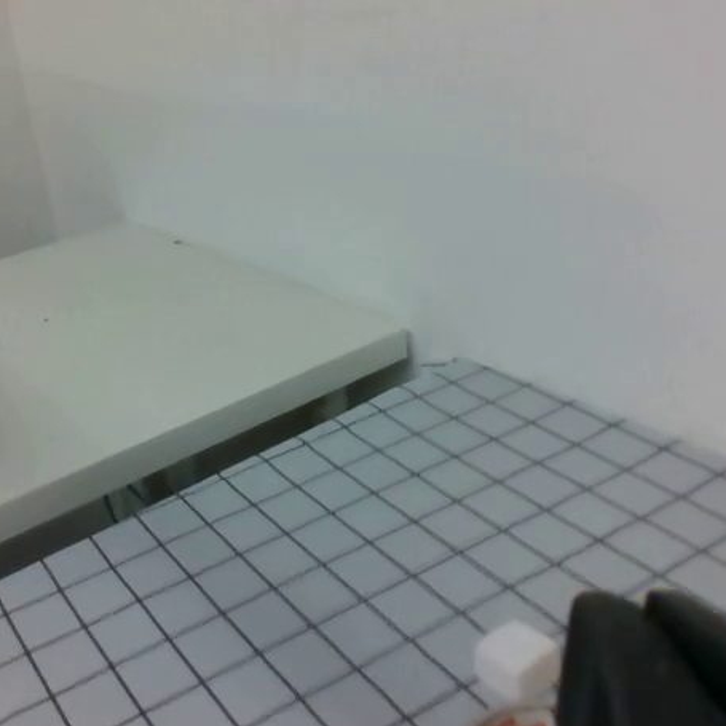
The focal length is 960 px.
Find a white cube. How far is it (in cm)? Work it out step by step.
Pixel: (517, 662)
Edges: (492, 687), (544, 635)
Size in pixels = √((544 - 492)² + (687 - 635)²) = 74 px
Real size ≈ 3.5 cm
Distance from the camera = focal length × real size / size in pixels = 960 × 3.5 / 74 = 45.4 cm
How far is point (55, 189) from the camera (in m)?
1.325
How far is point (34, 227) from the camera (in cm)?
132.8
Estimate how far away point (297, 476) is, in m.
0.639
